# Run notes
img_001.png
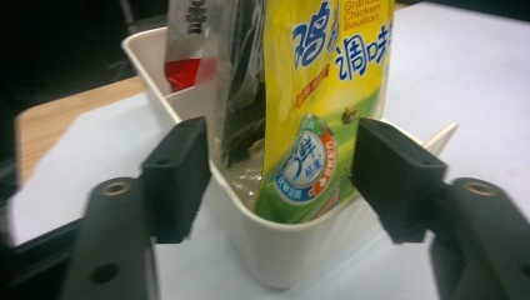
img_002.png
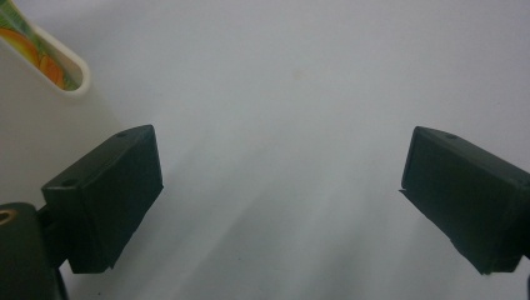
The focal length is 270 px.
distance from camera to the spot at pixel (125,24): 0.221 m.
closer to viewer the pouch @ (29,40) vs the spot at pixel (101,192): The spot at pixel (101,192).
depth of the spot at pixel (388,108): 0.157 m.
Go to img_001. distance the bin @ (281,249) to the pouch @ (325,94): 0.076 m.
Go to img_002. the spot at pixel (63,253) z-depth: 0.061 m.
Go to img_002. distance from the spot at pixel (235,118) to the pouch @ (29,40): 0.100 m.
